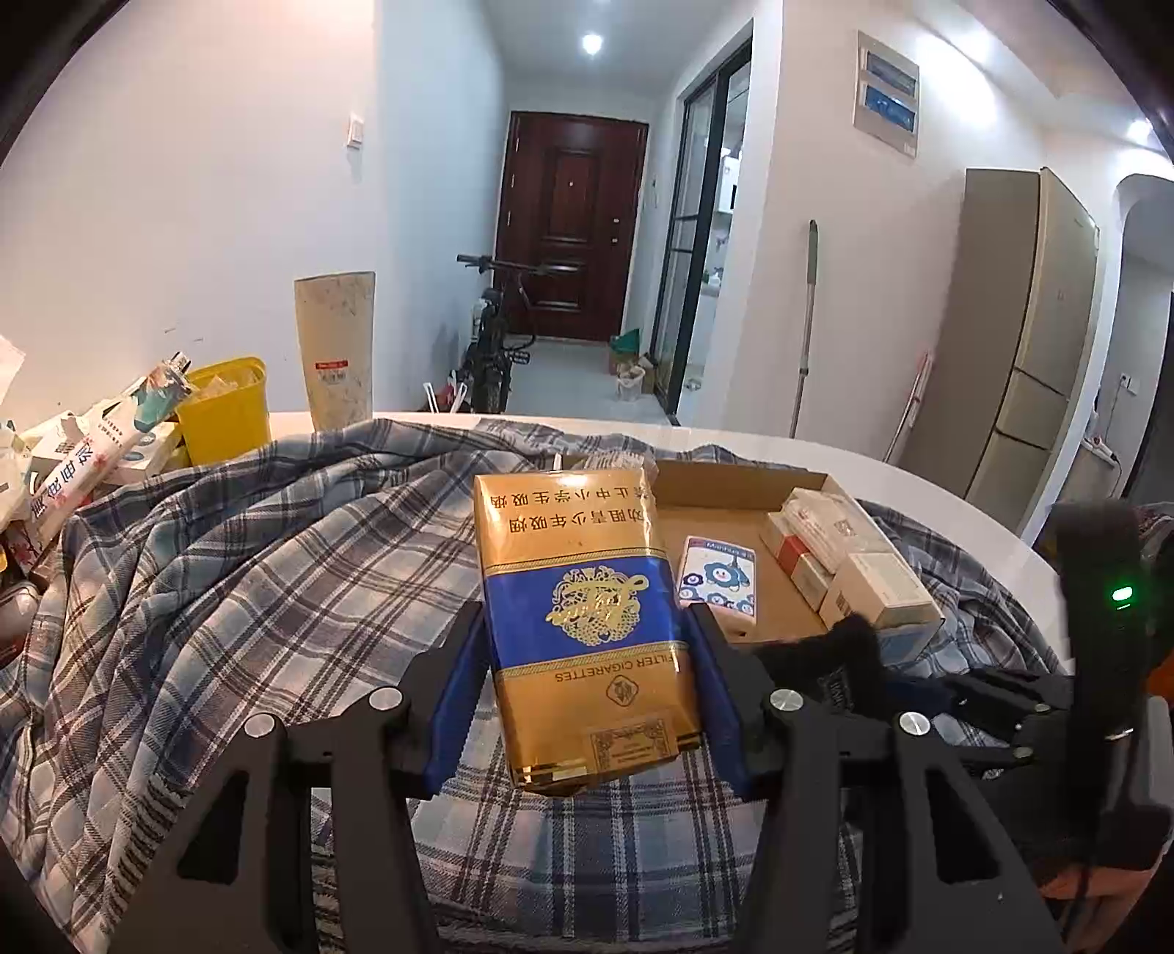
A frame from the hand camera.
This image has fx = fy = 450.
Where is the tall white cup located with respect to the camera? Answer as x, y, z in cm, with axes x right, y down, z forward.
(-22.6, -17.1, 33.7)
